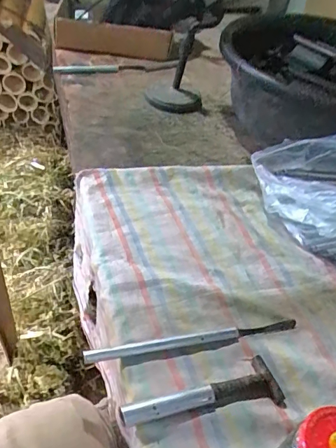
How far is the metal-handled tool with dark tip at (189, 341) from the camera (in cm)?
45.5
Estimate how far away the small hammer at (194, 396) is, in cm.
41.0
